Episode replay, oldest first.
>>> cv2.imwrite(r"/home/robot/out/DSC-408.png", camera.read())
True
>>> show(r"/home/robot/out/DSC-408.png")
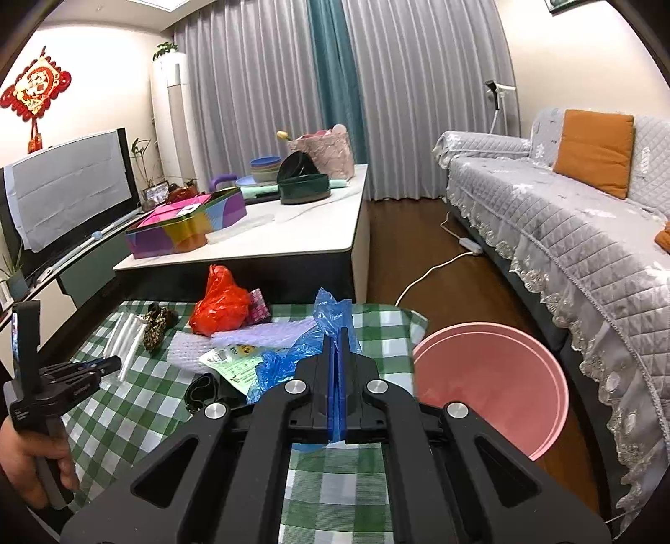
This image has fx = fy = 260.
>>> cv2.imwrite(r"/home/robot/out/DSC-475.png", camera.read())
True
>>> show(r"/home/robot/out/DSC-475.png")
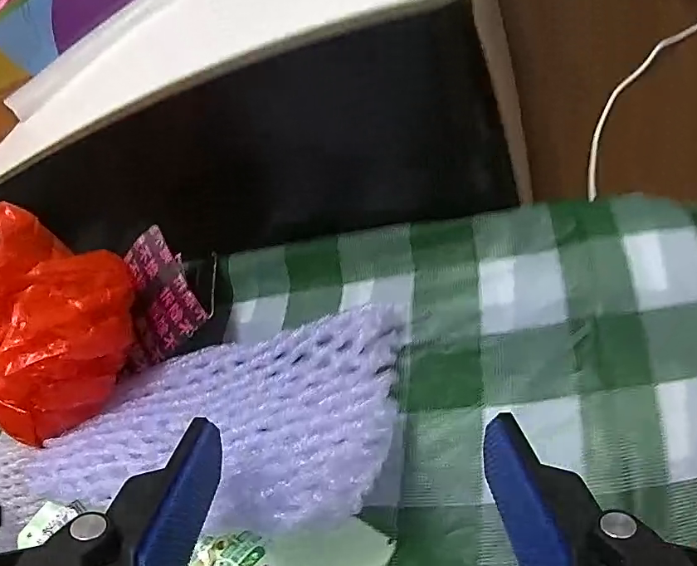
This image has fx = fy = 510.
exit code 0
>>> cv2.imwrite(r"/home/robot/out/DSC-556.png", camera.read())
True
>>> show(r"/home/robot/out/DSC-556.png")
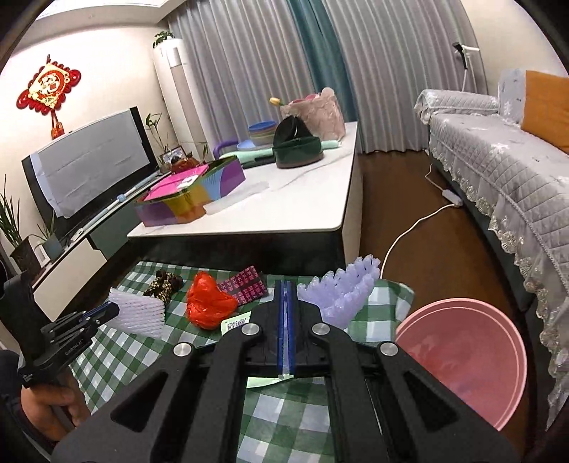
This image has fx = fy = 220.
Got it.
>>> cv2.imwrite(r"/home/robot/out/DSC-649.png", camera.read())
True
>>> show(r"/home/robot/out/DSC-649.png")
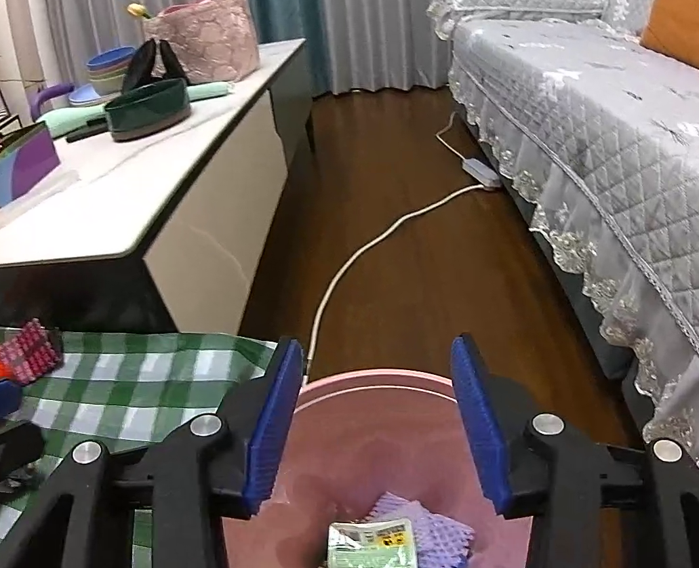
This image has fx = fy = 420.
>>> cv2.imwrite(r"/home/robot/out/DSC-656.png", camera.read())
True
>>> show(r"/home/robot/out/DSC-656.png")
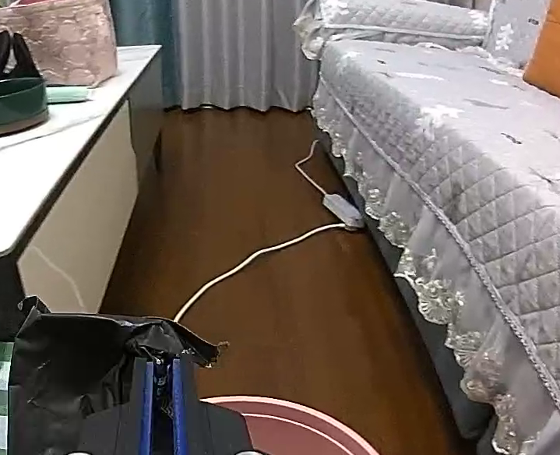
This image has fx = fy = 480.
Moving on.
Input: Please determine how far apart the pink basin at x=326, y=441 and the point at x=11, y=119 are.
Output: 56.1 centimetres
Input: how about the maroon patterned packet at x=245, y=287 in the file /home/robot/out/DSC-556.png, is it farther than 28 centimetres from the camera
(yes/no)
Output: yes
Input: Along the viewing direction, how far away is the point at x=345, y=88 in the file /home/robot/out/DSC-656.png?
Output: 126.3 centimetres
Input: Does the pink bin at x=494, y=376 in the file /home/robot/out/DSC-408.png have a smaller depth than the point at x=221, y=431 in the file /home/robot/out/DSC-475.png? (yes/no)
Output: no
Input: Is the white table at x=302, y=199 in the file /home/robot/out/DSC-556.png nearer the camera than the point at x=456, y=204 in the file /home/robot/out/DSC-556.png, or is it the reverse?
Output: the white table at x=302, y=199 in the file /home/robot/out/DSC-556.png
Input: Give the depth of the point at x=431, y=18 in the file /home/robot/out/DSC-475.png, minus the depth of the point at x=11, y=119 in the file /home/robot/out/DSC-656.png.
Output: -43.3 centimetres
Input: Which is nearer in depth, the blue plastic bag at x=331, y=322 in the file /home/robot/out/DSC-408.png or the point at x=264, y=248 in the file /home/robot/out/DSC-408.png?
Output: the blue plastic bag at x=331, y=322 in the file /home/robot/out/DSC-408.png
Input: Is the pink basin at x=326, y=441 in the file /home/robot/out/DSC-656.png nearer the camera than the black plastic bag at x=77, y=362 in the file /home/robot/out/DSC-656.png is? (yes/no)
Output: no
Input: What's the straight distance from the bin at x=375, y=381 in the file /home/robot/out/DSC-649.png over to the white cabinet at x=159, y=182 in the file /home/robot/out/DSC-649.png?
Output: 29.8 centimetres
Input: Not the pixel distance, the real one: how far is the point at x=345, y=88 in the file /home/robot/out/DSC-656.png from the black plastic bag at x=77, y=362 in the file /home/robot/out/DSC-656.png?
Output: 123.8 centimetres
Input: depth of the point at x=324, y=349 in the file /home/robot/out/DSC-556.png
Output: 7.1 centimetres
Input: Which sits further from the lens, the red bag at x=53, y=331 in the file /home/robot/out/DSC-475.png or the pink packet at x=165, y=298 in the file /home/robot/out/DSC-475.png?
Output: the pink packet
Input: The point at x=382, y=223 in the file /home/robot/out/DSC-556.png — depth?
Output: 94.5 centimetres
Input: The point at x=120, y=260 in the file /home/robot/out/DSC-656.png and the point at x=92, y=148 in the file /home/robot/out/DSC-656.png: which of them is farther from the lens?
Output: the point at x=120, y=260 in the file /home/robot/out/DSC-656.png
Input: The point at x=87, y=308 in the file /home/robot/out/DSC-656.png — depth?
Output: 56.4 centimetres
